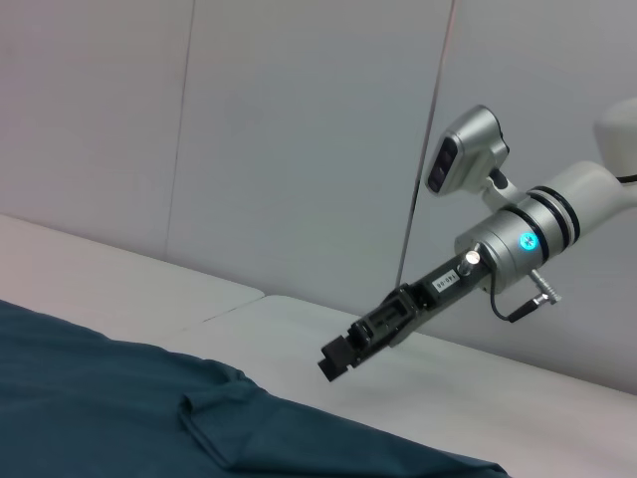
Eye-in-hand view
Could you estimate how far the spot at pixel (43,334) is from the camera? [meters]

Its depth is about 0.620 m.

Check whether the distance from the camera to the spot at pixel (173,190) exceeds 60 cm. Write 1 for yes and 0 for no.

1

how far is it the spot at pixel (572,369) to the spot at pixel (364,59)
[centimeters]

Roughly 49.2 cm.

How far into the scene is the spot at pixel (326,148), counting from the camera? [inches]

Depth: 34.3 in.

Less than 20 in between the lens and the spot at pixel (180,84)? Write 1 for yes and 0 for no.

0

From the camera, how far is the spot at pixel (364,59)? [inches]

Approximately 32.8 in.

